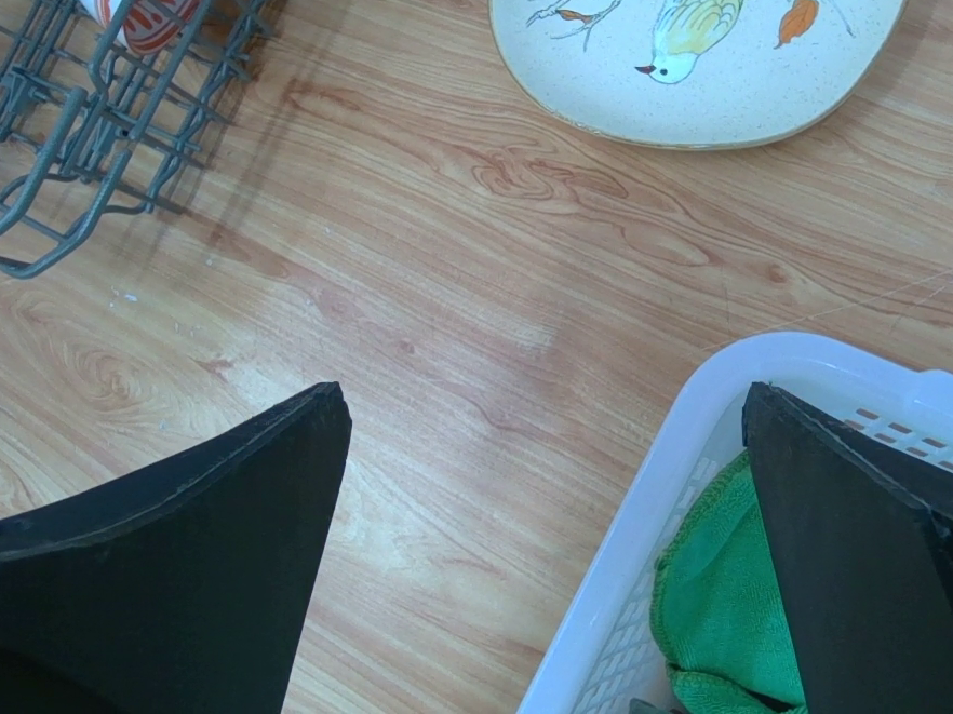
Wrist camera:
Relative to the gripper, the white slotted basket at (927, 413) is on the right.
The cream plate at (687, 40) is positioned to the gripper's right.
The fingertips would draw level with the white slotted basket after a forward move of 2.6 centimetres.
